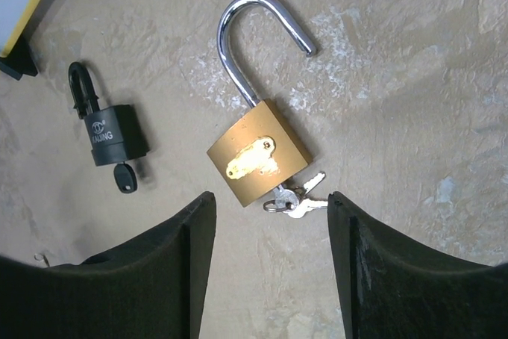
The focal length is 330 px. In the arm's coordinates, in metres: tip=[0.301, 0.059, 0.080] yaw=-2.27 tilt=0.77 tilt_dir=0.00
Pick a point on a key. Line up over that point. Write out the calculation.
Key: pixel (309, 204)
Going straight down, the gripper lands at: (332, 158)
Error right in the image ≈ -0.013 m
Error up in the image ≈ -0.036 m
Image right, in the arm's axes = (cos(yaw), sin(yaw)) = (cos(-2.27), sin(-2.27)) = (-0.644, -0.765)
Image up, in the arm's axes = (-sin(yaw), cos(yaw)) = (0.765, -0.644)
Move = error right · image right + error up · image up = -0.013 · (-0.644, -0.765) + (-0.036) · (0.765, -0.644) = (-0.019, 0.033) m
Goal = tip + move = (0.301, 0.059) + (-0.019, 0.033) = (0.282, 0.092) m
Distance to move = √((-0.019)² + 0.033²) = 0.038 m
Already lined up (within 0.02 m)? 0.038 ≥ 0.02, so no
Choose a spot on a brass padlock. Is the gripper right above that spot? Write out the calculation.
Brass padlock: pixel (259, 154)
Going straight down, the gripper lands at: (332, 158)
Error right in the image ≈ -0.044 m
Error up in the image ≈ 0.000 m
Image right, in the arm's axes = (cos(yaw), sin(yaw)) = (cos(-2.27), sin(-2.27)) = (-0.644, -0.765)
Image up, in the arm's axes = (-sin(yaw), cos(yaw)) = (0.765, -0.644)
Move = error right · image right + error up · image up = -0.044 · (-0.644, -0.765) + 0.000 · (0.765, -0.644) = (0.028, 0.034) m
Goal = tip + move = (0.301, 0.059) + (0.028, 0.034) = (0.329, 0.093) m
Distance to move = √(0.028² + 0.034²) = 0.044 m
Lined up (within 0.02 m)? 0.044 ≥ 0.02, so no
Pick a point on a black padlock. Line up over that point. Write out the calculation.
Black padlock: pixel (116, 137)
Going straight down, the gripper lands at: (332, 158)
Error right in the image ≈ -0.182 m
Error up in the image ≈ -0.004 m
Image right, in the arm's axes = (cos(yaw), sin(yaw)) = (cos(-2.27), sin(-2.27)) = (-0.644, -0.765)
Image up, in the arm's axes = (-sin(yaw), cos(yaw)) = (0.765, -0.644)
Move = error right · image right + error up · image up = -0.182 · (-0.644, -0.765) + (-0.004) · (0.765, -0.644) = (0.114, 0.142) m
Goal = tip + move = (0.301, 0.059) + (0.114, 0.142) = (0.415, 0.201) m
Distance to move = √(0.114² + 0.142²) = 0.182 m
Already lined up (within 0.02 m)? 0.182 ≥ 0.02, so no
